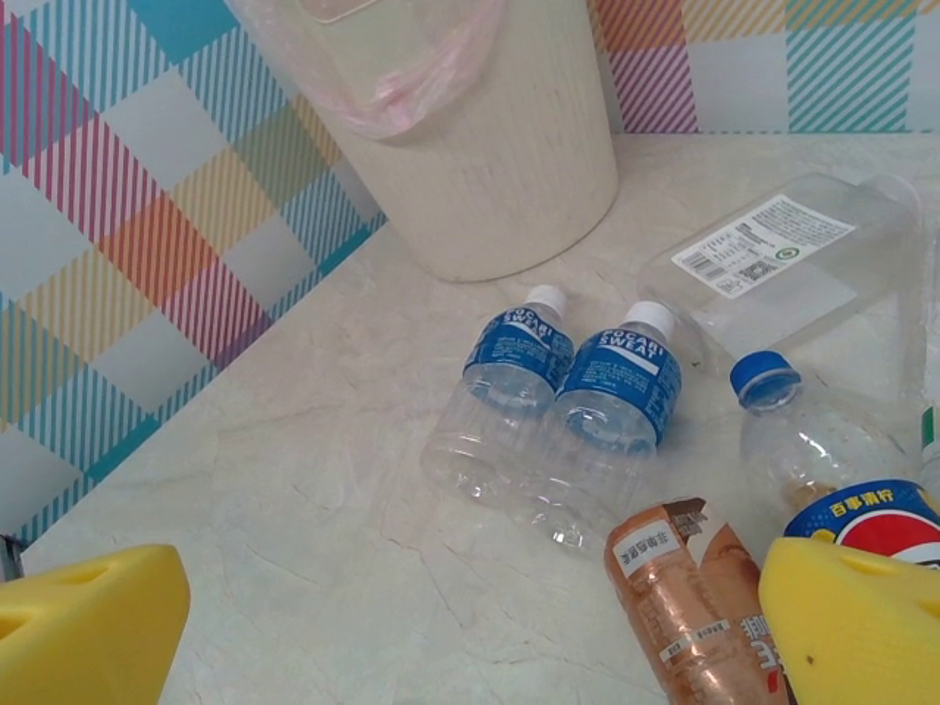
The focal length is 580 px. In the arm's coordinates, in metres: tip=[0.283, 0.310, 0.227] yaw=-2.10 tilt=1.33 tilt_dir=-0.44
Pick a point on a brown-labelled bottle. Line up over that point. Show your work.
Brown-labelled bottle: pixel (683, 588)
Where the gripper would land: below the picture
Error right in the picture ≈ 0.028 m
Error up in the picture ≈ 0.063 m
Picture right, in the arm's axes = (cos(yaw), sin(yaw)) = (cos(-2.10), sin(-2.10)) = (-0.505, -0.863)
Picture up, in the arm's axes = (-sin(yaw), cos(yaw)) = (0.863, -0.505)
Move = error right · picture right + error up · picture up = 0.028 · (-0.505, -0.863) + 0.063 · (0.863, -0.505) = (0.040, -0.056) m
New position = tip + move = (0.283, 0.310) + (0.040, -0.056) = (0.323, 0.254) m
Distance to move = √(0.040² + (-0.056)²) = 0.069 m
Lined up before moving (within 0.02 m)? 0.069 ≥ 0.02, so no
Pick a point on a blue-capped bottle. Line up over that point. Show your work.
Blue-capped bottle: pixel (771, 389)
Where the gripper would land: below the picture
Error right in the picture ≈ 0.099 m
Error up in the picture ≈ 0.165 m
Picture right, in the arm's axes = (cos(yaw), sin(yaw)) = (cos(-2.10), sin(-2.10)) = (-0.505, -0.863)
Picture up, in the arm's axes = (-sin(yaw), cos(yaw)) = (0.863, -0.505)
Move = error right · picture right + error up · picture up = 0.099 · (-0.505, -0.863) + 0.165 · (0.863, -0.505) = (0.092, -0.169) m
New position = tip + move = (0.283, 0.310) + (0.092, -0.169) = (0.375, 0.141) m
Distance to move = √(0.092² + (-0.169)²) = 0.192 m
Lined up before moving (within 0.02 m)? 0.192 ≥ 0.02, so no
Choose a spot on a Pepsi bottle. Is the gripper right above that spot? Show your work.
Pepsi bottle: pixel (867, 514)
Where the gripper would land: below the picture
Error right in the picture ≈ 0.100 m
Error up in the picture ≈ 0.076 m
Picture right, in the arm's axes = (cos(yaw), sin(yaw)) = (cos(-2.10), sin(-2.10)) = (-0.505, -0.863)
Picture up, in the arm's axes = (-sin(yaw), cos(yaw)) = (0.863, -0.505)
Move = error right · picture right + error up · picture up = 0.100 · (-0.505, -0.863) + 0.076 · (0.863, -0.505) = (0.015, -0.125) m
New position = tip + move = (0.283, 0.310) + (0.015, -0.125) = (0.298, 0.185) m
Distance to move = √(0.015² + (-0.125)²) = 0.126 m
Lined up (within 0.02 m)? 0.126 ≥ 0.02, so no
